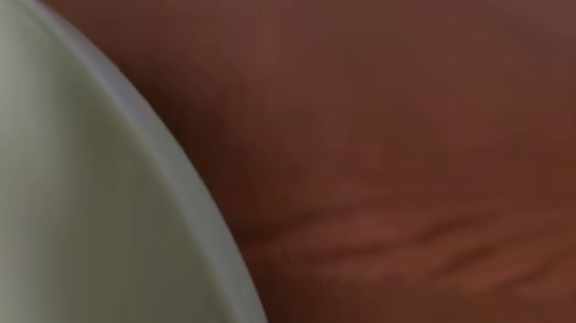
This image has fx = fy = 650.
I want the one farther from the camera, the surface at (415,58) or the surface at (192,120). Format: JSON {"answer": "surface at (415,58)"}
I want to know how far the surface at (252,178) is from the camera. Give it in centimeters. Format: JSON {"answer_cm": 34.6}
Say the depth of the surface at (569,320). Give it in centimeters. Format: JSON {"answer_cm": 40.1}
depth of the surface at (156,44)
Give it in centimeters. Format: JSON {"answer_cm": 35.6}
